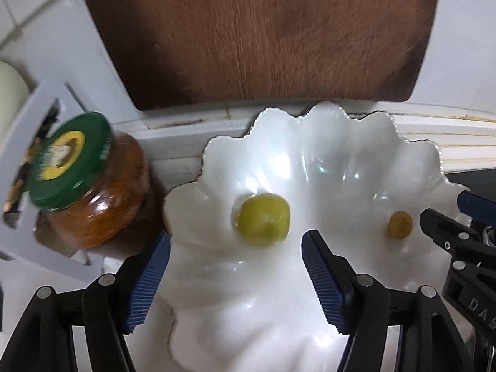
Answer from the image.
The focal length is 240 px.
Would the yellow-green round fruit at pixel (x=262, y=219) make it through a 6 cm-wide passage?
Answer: Yes.
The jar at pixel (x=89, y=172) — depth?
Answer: Roughly 12.3 cm.
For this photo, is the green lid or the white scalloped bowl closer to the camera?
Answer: The green lid.
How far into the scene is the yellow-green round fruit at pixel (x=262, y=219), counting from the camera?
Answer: Roughly 18.8 cm.
